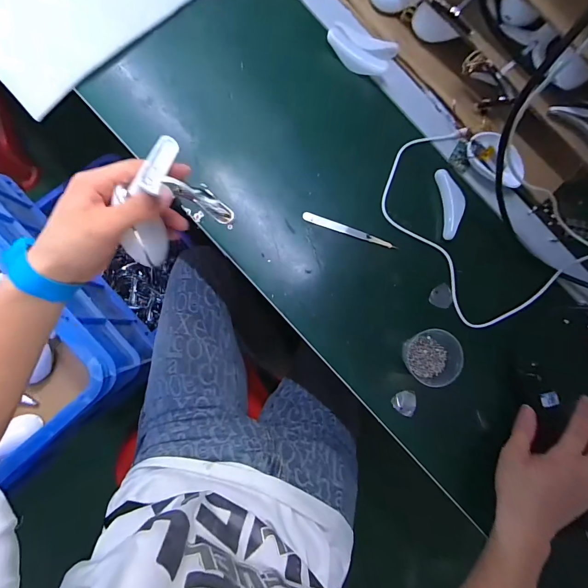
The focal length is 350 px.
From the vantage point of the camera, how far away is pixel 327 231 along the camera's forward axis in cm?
44.7

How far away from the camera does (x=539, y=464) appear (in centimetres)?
37.9

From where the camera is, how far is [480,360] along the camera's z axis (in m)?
0.448

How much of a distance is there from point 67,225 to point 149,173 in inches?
3.07

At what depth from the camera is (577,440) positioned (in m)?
0.383

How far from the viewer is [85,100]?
0.439 m

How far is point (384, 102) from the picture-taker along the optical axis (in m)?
0.466

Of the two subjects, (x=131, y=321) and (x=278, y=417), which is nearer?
(x=278, y=417)

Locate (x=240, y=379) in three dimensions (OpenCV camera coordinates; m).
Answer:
(-0.094, 0.150, 0.609)

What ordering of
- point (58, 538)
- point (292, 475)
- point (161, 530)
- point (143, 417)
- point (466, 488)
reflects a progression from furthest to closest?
point (58, 538), point (143, 417), point (292, 475), point (466, 488), point (161, 530)

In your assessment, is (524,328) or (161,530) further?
(524,328)

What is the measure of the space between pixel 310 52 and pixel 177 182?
0.289 m

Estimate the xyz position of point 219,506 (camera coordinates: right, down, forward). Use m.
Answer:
(-0.084, 0.238, 0.391)

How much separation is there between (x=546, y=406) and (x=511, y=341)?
0.270 feet

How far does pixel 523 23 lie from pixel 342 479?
0.640m

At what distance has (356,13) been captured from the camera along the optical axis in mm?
465

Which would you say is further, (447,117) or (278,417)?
(278,417)

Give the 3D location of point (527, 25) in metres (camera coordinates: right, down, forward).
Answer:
(0.269, -0.308, 0.401)

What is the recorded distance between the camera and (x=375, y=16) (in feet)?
1.524

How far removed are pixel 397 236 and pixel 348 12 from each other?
0.301m

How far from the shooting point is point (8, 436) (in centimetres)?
52.1

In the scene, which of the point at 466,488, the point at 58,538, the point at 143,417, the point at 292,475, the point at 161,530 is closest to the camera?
the point at 161,530

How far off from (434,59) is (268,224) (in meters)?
0.318
